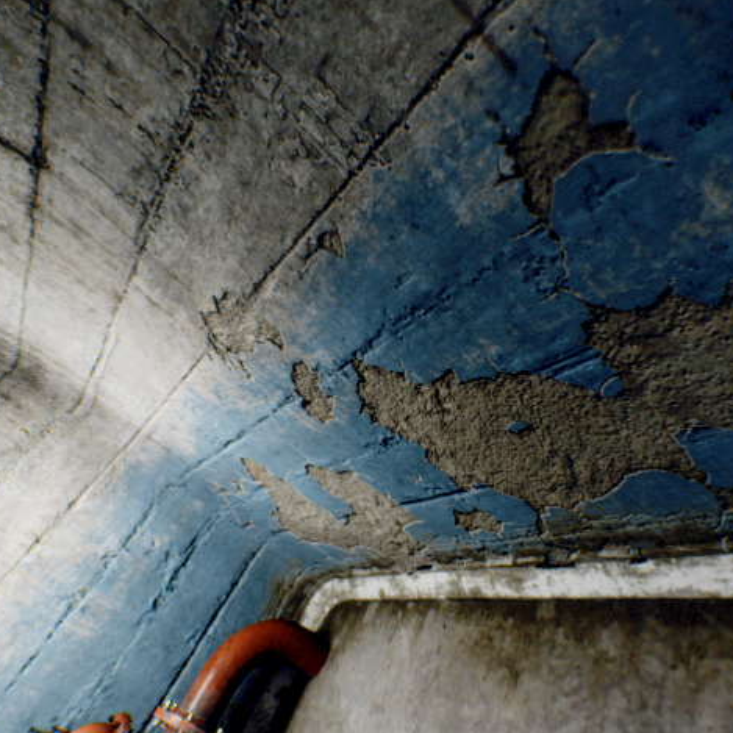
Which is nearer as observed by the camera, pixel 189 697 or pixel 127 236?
pixel 127 236

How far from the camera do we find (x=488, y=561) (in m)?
2.09

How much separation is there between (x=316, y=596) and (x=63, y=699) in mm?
1352

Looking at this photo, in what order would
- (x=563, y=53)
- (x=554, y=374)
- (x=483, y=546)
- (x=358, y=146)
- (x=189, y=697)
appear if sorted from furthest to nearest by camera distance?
(x=189, y=697) → (x=483, y=546) → (x=554, y=374) → (x=358, y=146) → (x=563, y=53)

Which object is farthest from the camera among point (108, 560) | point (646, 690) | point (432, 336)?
point (108, 560)

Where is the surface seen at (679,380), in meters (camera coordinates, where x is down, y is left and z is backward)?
(0.03, -0.70, -1.06)

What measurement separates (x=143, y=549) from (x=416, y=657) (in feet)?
5.26

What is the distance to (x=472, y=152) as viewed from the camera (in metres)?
0.93

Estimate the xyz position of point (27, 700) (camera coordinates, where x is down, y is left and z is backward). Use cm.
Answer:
(154, 155, -238)

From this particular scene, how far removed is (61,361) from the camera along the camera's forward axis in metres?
2.53

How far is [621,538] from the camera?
1565 millimetres

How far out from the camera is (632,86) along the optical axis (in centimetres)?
75

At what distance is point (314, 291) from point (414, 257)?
0.35 m

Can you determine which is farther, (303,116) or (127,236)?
(127,236)

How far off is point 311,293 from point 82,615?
228 cm

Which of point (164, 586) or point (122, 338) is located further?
point (164, 586)

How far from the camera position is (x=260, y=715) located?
2.80 m

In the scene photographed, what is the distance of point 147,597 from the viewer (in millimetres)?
2769

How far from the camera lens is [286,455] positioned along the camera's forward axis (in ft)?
7.25

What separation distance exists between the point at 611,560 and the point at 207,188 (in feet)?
5.59

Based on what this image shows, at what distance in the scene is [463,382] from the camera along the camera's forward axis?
1380 mm

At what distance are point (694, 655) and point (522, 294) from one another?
121cm

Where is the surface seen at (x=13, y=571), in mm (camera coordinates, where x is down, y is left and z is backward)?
(993, 1690, -2526)
